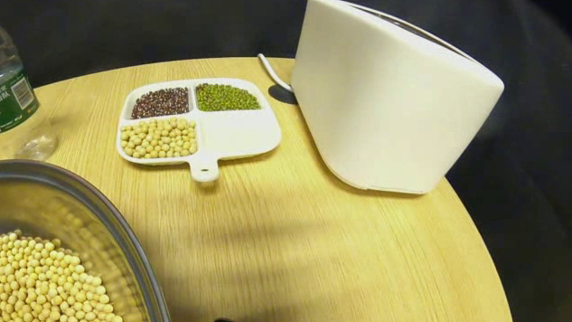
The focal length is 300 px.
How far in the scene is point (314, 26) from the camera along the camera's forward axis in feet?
0.92

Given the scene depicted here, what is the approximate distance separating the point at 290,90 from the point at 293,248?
0.25 meters

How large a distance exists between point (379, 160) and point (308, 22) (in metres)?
0.19

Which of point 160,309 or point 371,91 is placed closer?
point 160,309

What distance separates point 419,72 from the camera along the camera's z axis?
0.17 m

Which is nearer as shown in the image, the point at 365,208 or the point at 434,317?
the point at 434,317

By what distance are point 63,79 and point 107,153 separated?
35.2cm

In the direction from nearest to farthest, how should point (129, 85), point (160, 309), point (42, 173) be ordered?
point (160, 309), point (42, 173), point (129, 85)

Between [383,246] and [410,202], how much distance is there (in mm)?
74

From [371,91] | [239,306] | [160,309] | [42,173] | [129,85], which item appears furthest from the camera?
[129,85]

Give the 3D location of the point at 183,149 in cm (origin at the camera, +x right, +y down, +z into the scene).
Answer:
(-8.5, -1.3, 23.7)

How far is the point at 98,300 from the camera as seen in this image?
12.9 centimetres

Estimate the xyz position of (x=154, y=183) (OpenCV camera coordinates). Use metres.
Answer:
(-0.111, 0.018, 0.227)

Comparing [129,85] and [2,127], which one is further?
[129,85]

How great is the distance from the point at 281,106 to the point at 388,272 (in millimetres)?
239

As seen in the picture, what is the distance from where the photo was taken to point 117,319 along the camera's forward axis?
12.2 cm

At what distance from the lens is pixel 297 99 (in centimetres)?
33.8

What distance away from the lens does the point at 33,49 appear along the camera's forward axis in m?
0.36

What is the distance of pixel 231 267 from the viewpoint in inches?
7.16

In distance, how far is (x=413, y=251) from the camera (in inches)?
8.87

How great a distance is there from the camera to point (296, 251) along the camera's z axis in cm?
20.2

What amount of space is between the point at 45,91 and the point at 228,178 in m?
0.39

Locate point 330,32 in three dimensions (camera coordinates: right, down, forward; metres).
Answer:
(0.049, -0.136, 0.244)
